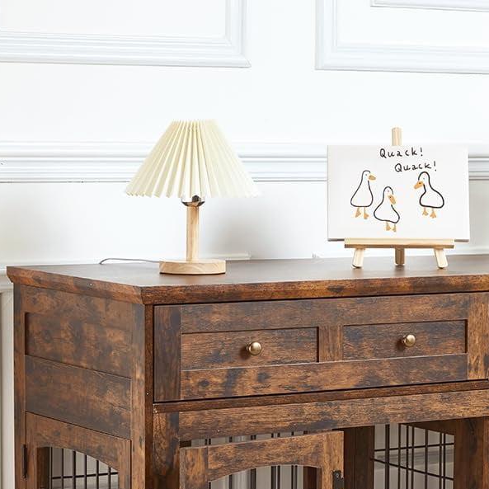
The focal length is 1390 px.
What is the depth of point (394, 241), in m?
2.77
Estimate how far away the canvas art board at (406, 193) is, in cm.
276.6
